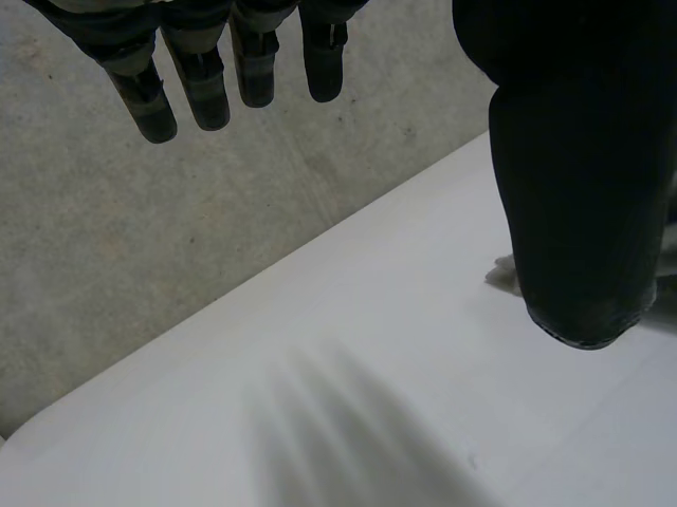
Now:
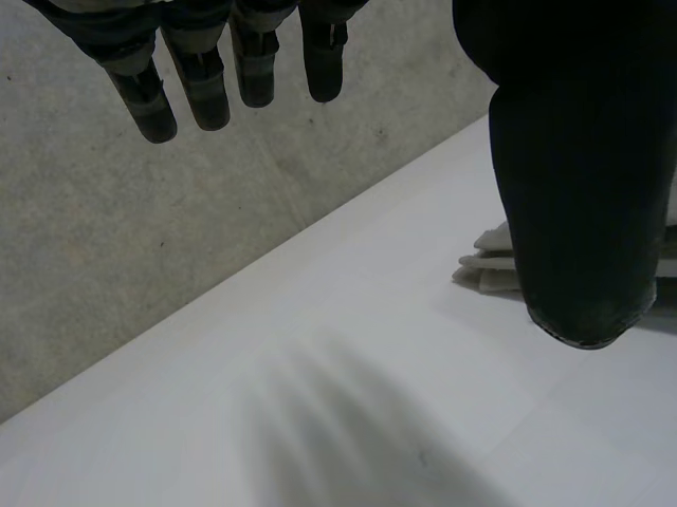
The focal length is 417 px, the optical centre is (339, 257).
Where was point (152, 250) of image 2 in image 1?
[183, 246]
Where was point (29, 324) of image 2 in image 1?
[64, 317]
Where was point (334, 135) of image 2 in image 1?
[363, 133]
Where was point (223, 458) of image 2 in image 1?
[260, 454]
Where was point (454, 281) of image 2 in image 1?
[487, 282]
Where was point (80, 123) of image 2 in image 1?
[116, 120]
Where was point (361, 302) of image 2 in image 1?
[393, 301]
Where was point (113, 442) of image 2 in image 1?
[148, 433]
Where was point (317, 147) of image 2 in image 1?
[346, 145]
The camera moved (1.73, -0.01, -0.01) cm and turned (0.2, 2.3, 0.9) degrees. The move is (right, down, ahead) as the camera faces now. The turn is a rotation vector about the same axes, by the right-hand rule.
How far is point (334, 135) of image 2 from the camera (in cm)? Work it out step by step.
Match in image 1: (363, 133)
Lens distortion: small
With the camera's turn undone = (363, 133) rotated by (-0.2, -2.3, -0.9) degrees = (344, 135)
Parallax in x = 344 - 334 = 10 px
Pixels from centre = 344 - 339 = 5 px
Depth = (focal length * move right - pixels from centre * move ahead) / parallax = (417 * 1.73 - 5 * (-0.01)) / 10 = (721.41 - (-0.05)) / 10 = 721.46 / 10 = 72.1 cm
